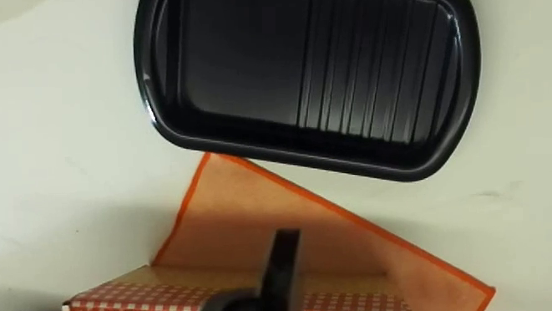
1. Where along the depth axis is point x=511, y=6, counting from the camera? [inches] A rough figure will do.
17 inches
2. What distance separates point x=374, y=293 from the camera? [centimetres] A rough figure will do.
49 centimetres
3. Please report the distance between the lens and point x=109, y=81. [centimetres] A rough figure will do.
53 centimetres
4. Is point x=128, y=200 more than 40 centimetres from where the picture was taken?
yes
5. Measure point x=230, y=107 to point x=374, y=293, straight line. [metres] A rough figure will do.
0.19 metres
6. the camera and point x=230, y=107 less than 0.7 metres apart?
yes
